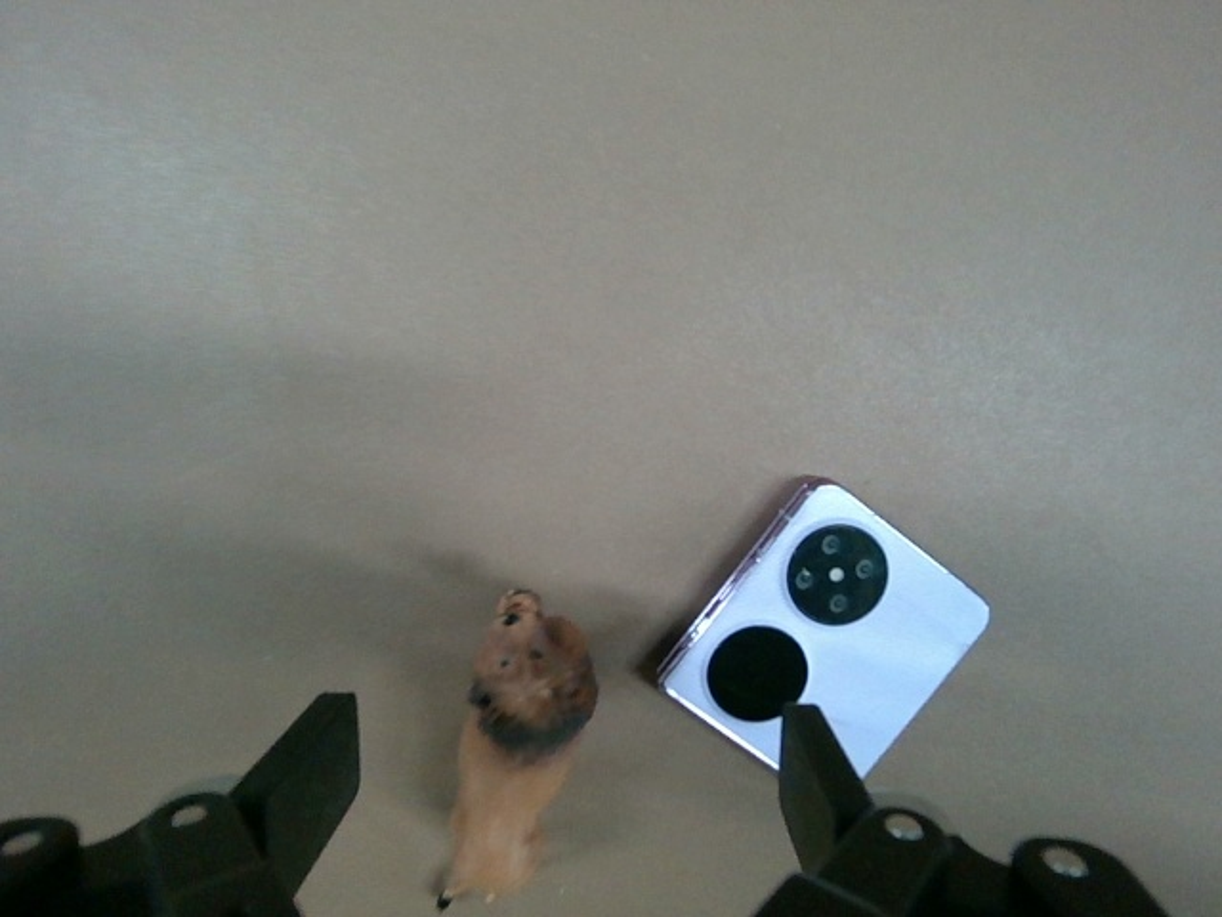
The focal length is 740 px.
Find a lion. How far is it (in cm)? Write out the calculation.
Pixel: (516, 744)
Edges: (458, 745), (569, 765)
Span in the image = √((569 − 458)² + (765 − 745)²) = 113 px
True span ≈ 3.0 cm
Depth = focal length × true span ÷ span in the image = 740 × 3.0 ÷ 113 = 19.6 cm
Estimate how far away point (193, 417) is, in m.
0.231
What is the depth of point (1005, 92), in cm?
22.7
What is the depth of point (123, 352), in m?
0.228
